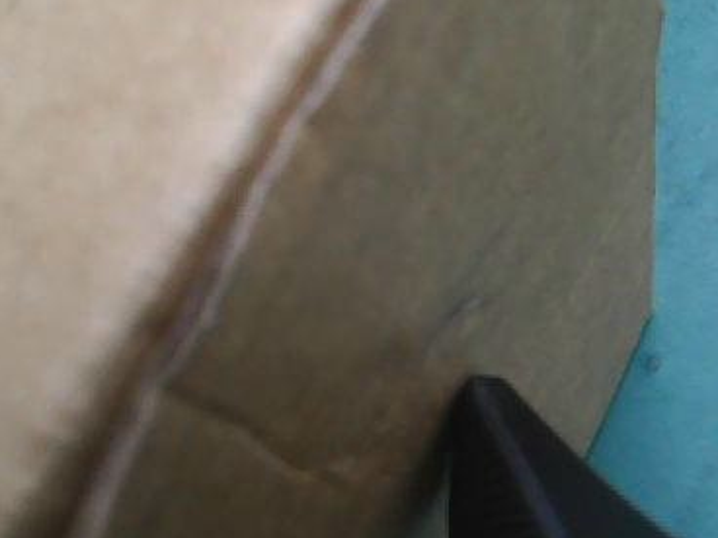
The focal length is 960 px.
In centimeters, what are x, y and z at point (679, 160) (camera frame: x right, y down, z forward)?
(7.8, -2.7, 23.9)

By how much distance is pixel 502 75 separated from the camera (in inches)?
3.54

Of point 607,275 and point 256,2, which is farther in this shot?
point 607,275

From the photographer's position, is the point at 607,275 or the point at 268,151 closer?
the point at 268,151

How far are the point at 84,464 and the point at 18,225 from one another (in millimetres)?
16

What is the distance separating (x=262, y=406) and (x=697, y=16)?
0.693ft

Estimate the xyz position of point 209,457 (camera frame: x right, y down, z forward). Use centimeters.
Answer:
(-1.1, 1.3, 6.9)

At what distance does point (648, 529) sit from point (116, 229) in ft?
0.181

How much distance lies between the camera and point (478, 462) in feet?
0.350

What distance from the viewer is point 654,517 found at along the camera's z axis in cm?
22.1

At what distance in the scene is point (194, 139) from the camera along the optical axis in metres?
0.061

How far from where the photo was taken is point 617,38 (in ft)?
0.382

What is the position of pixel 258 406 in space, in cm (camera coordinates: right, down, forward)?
(-0.8, 1.0, 7.2)

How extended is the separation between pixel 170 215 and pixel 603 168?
3.52 inches

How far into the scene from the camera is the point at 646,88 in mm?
138

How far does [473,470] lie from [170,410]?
0.054 metres

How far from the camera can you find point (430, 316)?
0.321ft

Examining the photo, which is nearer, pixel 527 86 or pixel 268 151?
pixel 268 151

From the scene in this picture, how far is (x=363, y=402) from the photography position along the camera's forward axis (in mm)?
91

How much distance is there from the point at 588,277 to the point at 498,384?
4.2cm

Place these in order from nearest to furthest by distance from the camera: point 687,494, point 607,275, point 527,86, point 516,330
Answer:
point 527,86 < point 516,330 < point 607,275 < point 687,494

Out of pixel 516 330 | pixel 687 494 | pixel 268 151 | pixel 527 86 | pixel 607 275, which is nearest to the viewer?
pixel 268 151

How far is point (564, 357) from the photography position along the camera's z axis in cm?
16.1
